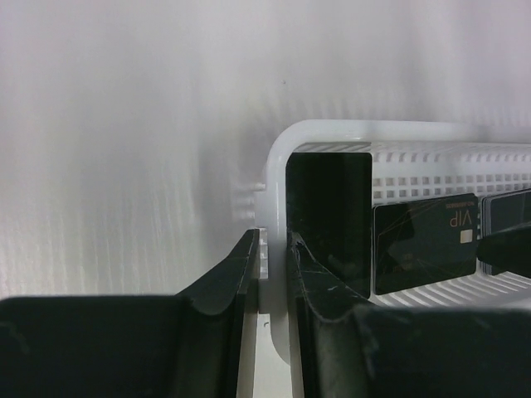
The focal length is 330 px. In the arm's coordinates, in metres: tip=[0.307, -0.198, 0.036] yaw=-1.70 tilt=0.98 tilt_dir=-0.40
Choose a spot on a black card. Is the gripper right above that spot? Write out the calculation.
Black card: pixel (425, 242)
Spot straight below the gripper: (257, 238)
Error right in the picture ≈ 0.105 m
Error up in the picture ≈ -0.004 m
Picture right, in the arm's axes = (cos(yaw), sin(yaw)) = (cos(-1.70), sin(-1.70)) = (-0.129, -0.992)
Picture up, in the arm's axes = (-sin(yaw), cos(yaw)) = (0.992, -0.129)
Move = error right × picture right + error up × picture up = 0.105 × (-0.129, -0.992) + (-0.004) × (0.992, -0.129) = (-0.018, -0.104) m
Goal = tip + move = (0.307, -0.198) + (-0.018, -0.104) = (0.289, -0.302) m
Length of the move = √((-0.018)² + (-0.104)²) = 0.106 m
Lined up (within 0.02 m)? 0.106 ≥ 0.02, so no
